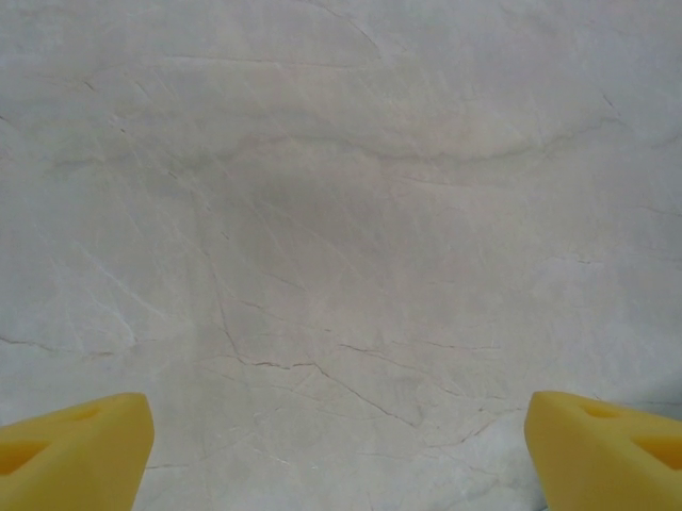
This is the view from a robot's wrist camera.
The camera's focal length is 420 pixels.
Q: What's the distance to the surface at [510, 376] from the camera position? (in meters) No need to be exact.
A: Close to 0.23 meters.
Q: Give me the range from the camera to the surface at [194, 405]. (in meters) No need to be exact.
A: Roughly 0.19 meters from the viewpoint.
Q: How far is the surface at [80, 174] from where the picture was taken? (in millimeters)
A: I'd say 196 millimeters.
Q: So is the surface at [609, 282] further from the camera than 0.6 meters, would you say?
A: No
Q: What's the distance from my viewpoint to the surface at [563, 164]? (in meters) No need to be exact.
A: It's 0.26 meters away.
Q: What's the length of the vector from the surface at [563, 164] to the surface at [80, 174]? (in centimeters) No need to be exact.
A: Straight line: 27 centimeters.
